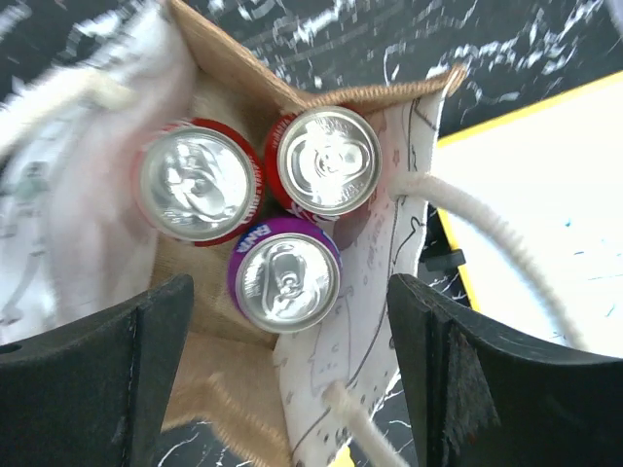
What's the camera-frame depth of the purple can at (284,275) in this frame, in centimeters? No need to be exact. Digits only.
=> 20
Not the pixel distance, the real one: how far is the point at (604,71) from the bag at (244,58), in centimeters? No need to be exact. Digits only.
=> 37
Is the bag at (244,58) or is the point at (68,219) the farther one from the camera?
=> point at (68,219)
